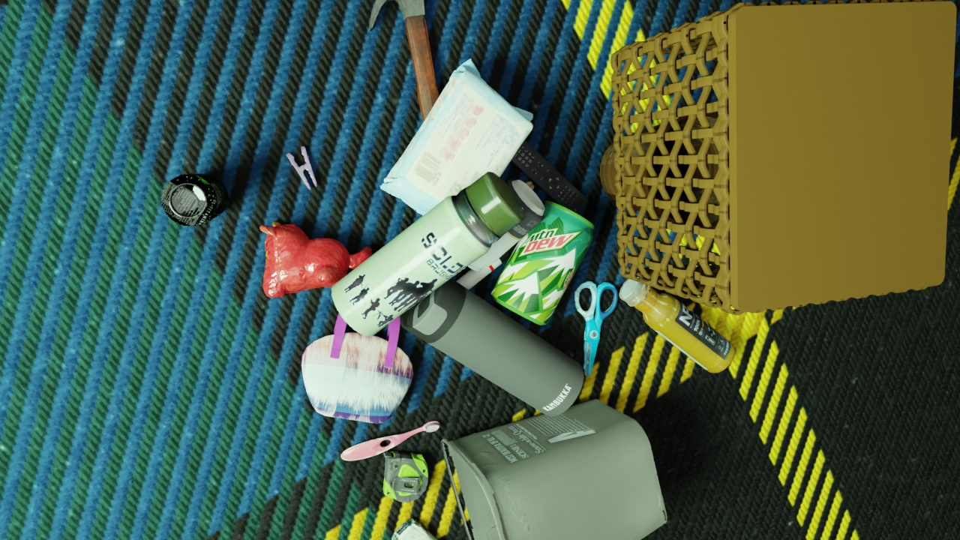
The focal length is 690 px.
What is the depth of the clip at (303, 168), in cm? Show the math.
Opposite edges: (290, 152), (309, 189)
Real size across the view ≈ 5.0 cm
Apparent size = √((309 - 290)² + (189 - 152)²) = 42 px
Depth = focal length · real size / apparent size = 690 · 5.0 / 42 = 82.1 cm
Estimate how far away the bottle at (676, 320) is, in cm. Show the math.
Opposite edges: (623, 282), (728, 365)
Real size across the view ≈ 18.7 cm
Apparent size = √((728 - 623)² + (365 - 282)²) = 134 px
Depth = focal length · real size / apparent size = 690 · 18.7 / 134 = 96.3 cm
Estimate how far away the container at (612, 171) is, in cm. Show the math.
Opposite edges: (632, 123), (718, 203)
Real size across the view ≈ 14.7 cm
Apparent size = √((718 - 632)² + (203 - 123)²) = 117 px
Depth = focal length · real size / apparent size = 690 · 14.7 / 117 = 86.7 cm
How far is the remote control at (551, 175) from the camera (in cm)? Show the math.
Opposite edges: (517, 150), (582, 211)
Real size across the view ≈ 11.6 cm
Apparent size = √((582 - 517)² + (211 - 150)²) = 89 px
Depth = focal length · real size / apparent size = 690 · 11.6 / 89 = 89.9 cm
